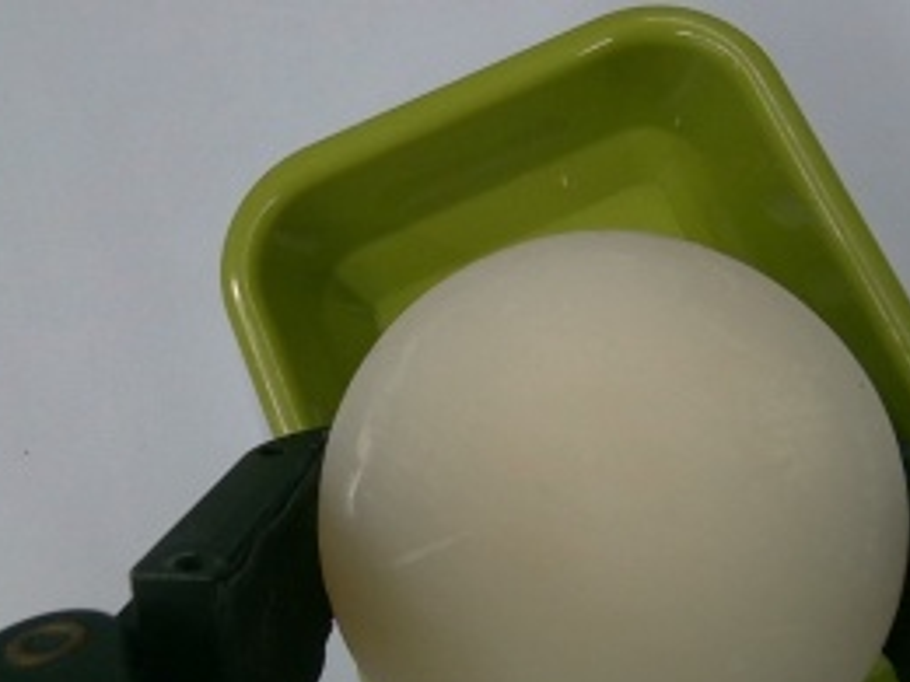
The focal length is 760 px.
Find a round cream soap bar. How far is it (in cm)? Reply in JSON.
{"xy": [617, 498], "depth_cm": 6.6}
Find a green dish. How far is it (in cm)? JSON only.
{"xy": [631, 131], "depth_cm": 13.4}
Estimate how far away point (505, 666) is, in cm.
6.8
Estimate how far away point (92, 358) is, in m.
0.158
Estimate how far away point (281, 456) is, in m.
0.084
